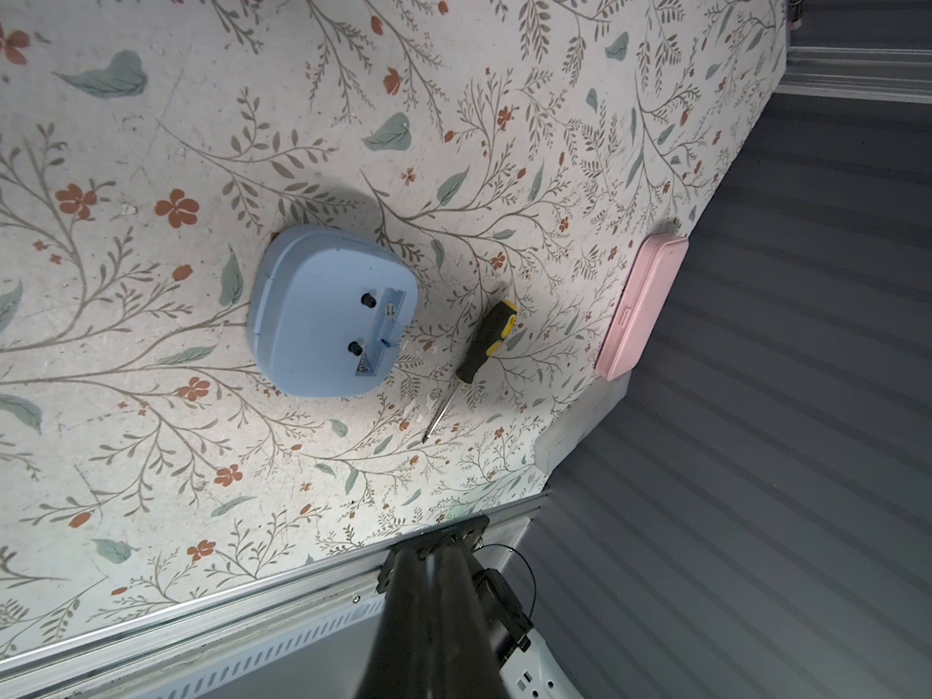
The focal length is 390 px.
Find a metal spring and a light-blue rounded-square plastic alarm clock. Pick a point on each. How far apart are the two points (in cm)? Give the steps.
Metal spring: pixel (363, 367), depth ≈ 24.7 cm
Light-blue rounded-square plastic alarm clock: pixel (313, 314), depth ≈ 20.7 cm
Difference across the image ≈ 3.4 cm
Depth difference = 24.7 - 20.7 = 4.0 cm
Straight-line distance = √(difference across the image² + depth difference²) = √(3.4² + 4.0²) = 5.2 cm
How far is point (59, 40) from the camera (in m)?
0.137
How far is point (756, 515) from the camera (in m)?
0.542
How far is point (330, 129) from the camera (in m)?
0.207
